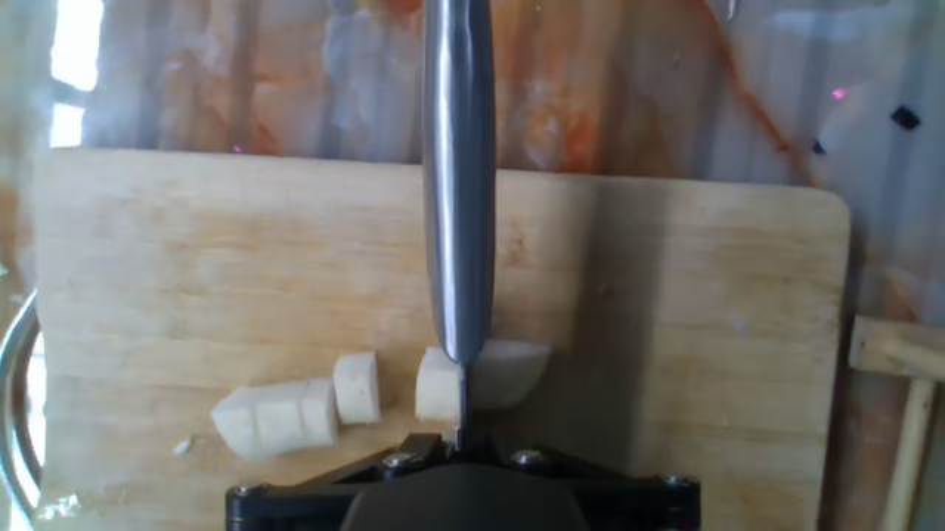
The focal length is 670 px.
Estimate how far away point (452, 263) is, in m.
0.16
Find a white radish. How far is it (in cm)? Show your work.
Position in the image: (356, 366)
Endpoints: (353, 354), (358, 423)
Apparent size = √((358 - 353)² + (423 - 354)²) = 69 px
Actual size ≈ 2.7 cm
Depth = focal length × actual size / apparent size = 670 × 2.7 / 69 = 26.2 cm
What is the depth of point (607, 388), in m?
0.27
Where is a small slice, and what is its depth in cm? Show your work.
Position in the image: (319, 413)
Endpoints: (314, 379), (323, 444)
Apparent size = √((323 - 314)² + (444 - 379)²) = 66 px
Actual size ≈ 2.5 cm
Depth = focal length × actual size / apparent size = 670 × 2.5 / 66 = 25.4 cm
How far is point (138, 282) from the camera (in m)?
0.28
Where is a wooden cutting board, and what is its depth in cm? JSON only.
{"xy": [234, 266], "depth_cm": 27.7}
